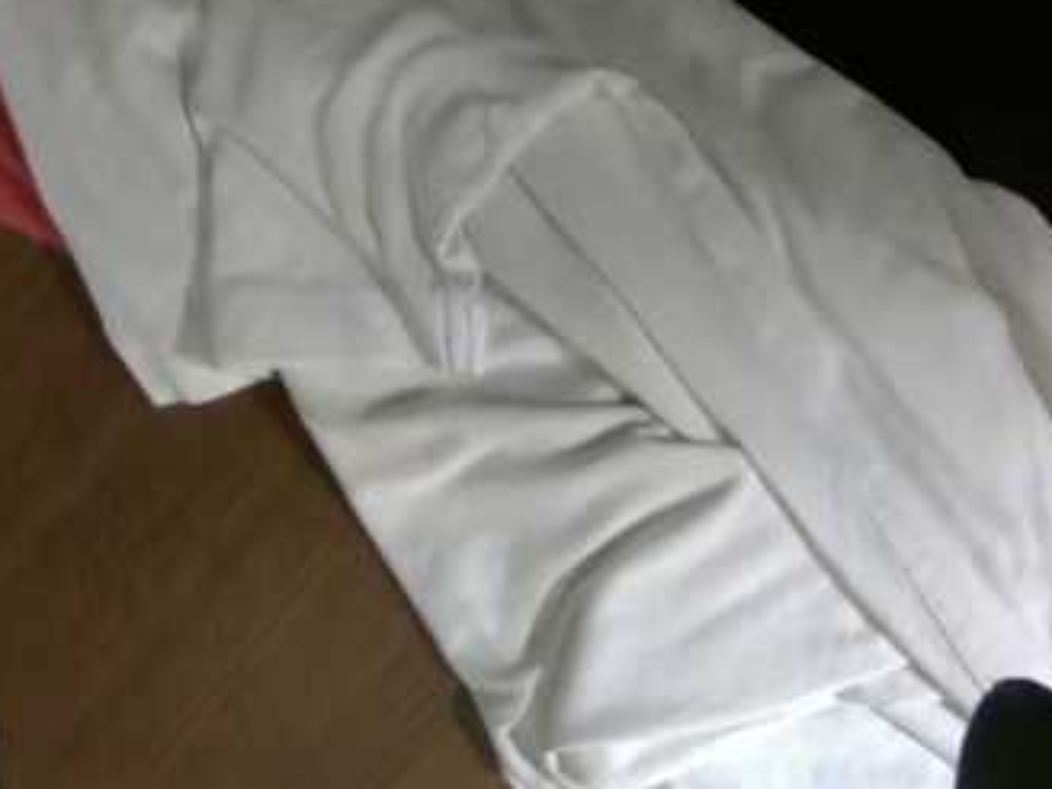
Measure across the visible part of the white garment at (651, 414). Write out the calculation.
Real size ~ 19.8 cm
Endpoints: (456, 665), (887, 114)
Apparent size = sqrt((887 - 456)**2 + (665 - 114)**2) = 700 px
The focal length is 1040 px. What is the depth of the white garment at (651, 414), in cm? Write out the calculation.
Depth = focal length * real size / apparent size = 1040 * 19.8 / 700 = 29.4 cm
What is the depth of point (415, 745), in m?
0.297
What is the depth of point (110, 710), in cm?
29.0
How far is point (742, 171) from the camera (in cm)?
28.4
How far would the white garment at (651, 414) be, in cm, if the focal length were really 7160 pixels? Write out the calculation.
Depth = focal length * real size / apparent size = 7160 * 19.8 / 700 = 202.5 cm
